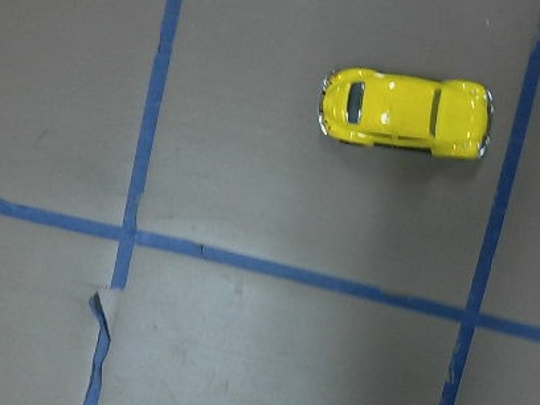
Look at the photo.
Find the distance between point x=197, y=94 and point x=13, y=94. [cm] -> About 12.0 cm apart.
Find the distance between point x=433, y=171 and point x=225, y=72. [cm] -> About 15.1 cm apart.
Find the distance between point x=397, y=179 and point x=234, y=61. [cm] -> About 13.2 cm apart.
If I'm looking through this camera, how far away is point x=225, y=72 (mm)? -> The depth is 409 mm.
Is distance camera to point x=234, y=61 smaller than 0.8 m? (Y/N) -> Y
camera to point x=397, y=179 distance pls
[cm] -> Roughly 39.9 cm.
